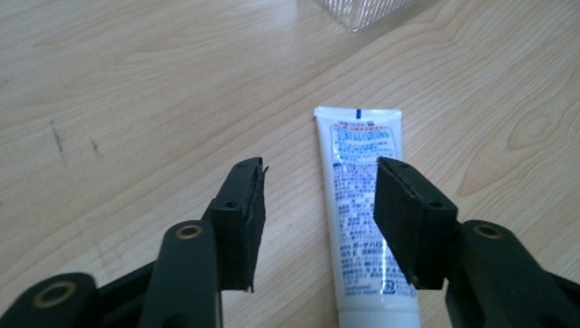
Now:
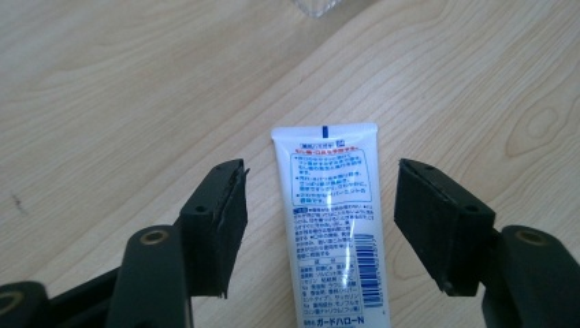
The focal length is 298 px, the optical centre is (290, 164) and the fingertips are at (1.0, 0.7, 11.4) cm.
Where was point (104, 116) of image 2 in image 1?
[174, 88]
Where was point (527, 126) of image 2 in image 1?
[525, 126]
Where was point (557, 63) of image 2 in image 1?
[549, 82]
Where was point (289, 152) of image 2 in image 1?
[329, 125]
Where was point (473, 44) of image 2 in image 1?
[480, 62]
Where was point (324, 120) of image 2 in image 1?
[358, 106]
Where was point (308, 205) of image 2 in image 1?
[345, 161]
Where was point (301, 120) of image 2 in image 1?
[339, 104]
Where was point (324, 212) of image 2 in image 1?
[359, 167]
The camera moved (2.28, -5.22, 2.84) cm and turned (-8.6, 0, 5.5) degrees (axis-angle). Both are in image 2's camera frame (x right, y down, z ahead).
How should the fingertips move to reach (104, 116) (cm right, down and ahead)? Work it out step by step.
Same point in image 1: (174, 88)
Lens distortion: small
Without the rotation = (174, 88) rotated by (8.6, 0, -5.5) degrees = (159, 51)
Parallax in y = 51 - 116 = -65 px
Pixels from centre = 51 - 164 = -113 px
Depth = (focal length · move down - pixels from centre · move ahead) / parallax = (298 · (-5.22) - (-113) · 2.84) / (-65) = (-1555.56 - (-320.92)) / (-65) = -1234.64 / (-65) = 19.0 cm
Right of the camera = (x - centre x) · depth / focal length = (104 - 290) · 19.0 / 298 = -11.9 cm
Down from the camera = (y - centre y) · depth / focal length = (116 - 164) · 19.0 / 298 = -3.1 cm
From the fingertips = (right, down, depth) - fingertips = (-11.9, -3.1, 19.0) - (1.0, 0.7, 11.4) = (-12.9, -3.8, 7.6) cm
Between the fingers? no
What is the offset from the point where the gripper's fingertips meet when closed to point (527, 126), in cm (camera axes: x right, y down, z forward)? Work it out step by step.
Same point in image 1: (525, 126)
Lens distortion: small
Without the rotation = (525, 126) rotated by (8.6, 0, -5.5) degrees = (527, 56)
Parallax in y = 56 - 126 = -70 px
Pixels from centre = 56 - 164 = -108 px
Depth = (focal length · move down - pixels from centre · move ahead) / parallax = (298 · (-5.22) - (-108) · 2.84) / (-70) = (-1555.56 - (-306.72)) / (-70) = -1248.84 / (-70) = 17.8 cm
Right of the camera ≈ 14.3 cm
Down from the camera ≈ -2.3 cm
From the fingertips = (right, down, depth) - fingertips = (14.3, -2.3, 17.8) - (1.0, 0.7, 11.4) = (13.3, -3.0, 6.4) cm
Between the fingers? no
